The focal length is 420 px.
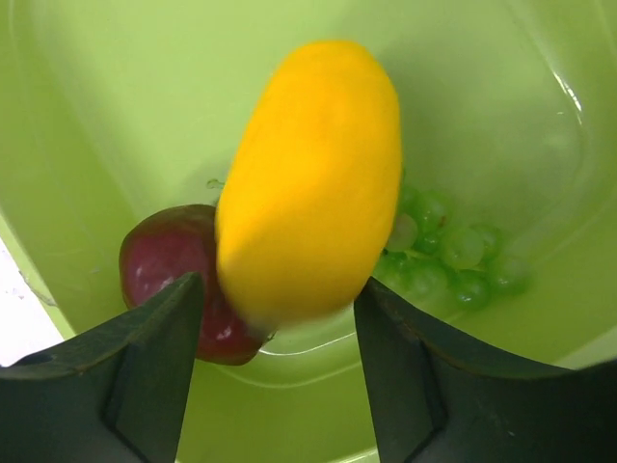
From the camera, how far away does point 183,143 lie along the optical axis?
0.814 ft

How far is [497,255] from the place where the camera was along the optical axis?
19.1 centimetres

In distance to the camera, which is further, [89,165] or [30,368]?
[89,165]

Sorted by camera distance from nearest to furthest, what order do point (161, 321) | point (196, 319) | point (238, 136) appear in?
point (161, 321) < point (196, 319) < point (238, 136)

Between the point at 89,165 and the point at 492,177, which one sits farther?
the point at 89,165

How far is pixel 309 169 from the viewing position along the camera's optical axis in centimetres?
13.5

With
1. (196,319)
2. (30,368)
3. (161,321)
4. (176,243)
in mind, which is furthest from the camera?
(176,243)

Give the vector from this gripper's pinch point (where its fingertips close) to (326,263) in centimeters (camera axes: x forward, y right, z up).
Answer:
(-1.3, 1.7, 0.8)

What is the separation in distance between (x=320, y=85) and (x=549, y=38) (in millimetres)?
124

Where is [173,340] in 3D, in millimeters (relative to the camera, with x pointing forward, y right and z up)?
(106, -35, -28)

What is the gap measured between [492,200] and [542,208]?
2.2 cm

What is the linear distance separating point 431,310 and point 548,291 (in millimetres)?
48

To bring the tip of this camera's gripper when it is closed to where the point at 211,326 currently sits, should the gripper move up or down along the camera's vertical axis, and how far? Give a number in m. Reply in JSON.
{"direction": "down", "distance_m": 0.024}

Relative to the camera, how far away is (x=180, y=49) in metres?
0.243

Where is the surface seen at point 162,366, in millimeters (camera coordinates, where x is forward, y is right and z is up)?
(97, -35, -32)

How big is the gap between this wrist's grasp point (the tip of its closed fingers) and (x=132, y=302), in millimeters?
87

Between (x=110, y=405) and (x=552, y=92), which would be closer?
(x=110, y=405)

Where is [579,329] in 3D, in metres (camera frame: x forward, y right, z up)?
(0.149, 0.094, -0.034)

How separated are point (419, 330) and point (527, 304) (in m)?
0.111

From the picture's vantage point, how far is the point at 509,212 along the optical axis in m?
0.209

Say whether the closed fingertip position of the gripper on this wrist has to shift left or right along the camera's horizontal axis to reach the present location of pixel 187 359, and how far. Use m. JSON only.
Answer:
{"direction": "left", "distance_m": 0.025}

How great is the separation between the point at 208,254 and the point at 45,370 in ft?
0.412

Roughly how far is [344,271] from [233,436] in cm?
11.6

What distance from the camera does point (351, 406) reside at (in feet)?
0.634

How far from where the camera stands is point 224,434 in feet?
0.652

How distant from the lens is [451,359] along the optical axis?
7.4 cm

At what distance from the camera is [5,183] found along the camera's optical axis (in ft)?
0.653
